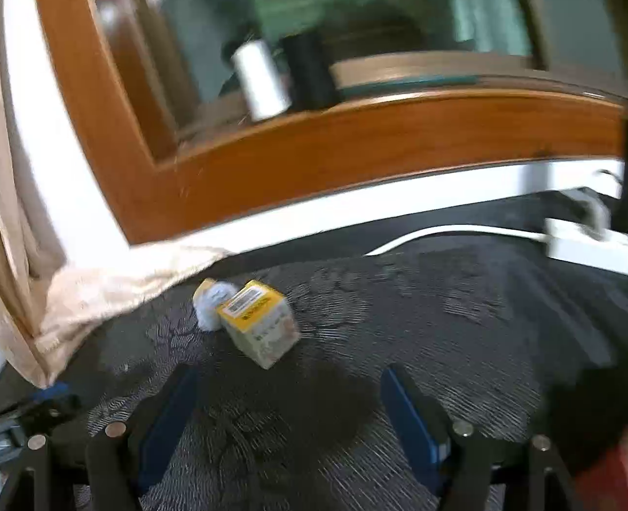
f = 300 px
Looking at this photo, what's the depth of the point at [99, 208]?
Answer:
39.6 centimeters
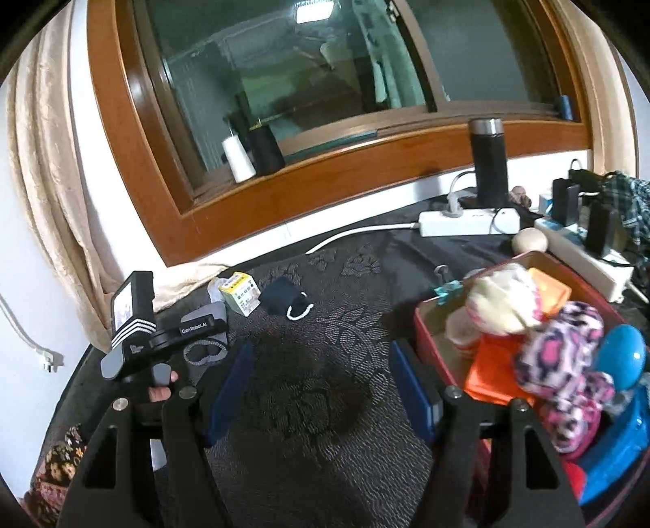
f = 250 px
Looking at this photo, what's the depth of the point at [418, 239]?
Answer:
40.4 centimeters
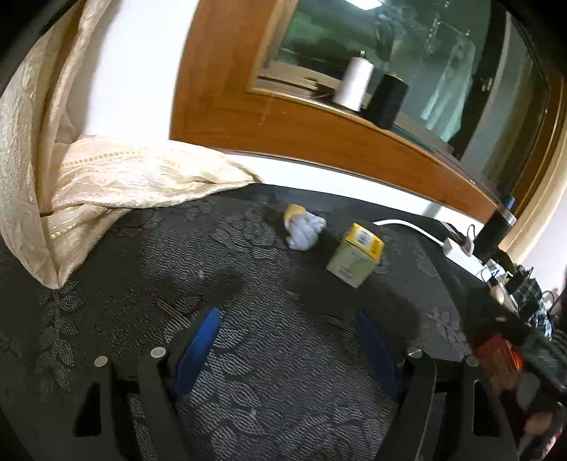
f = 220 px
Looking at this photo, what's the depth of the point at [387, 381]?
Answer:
6.8 centimeters
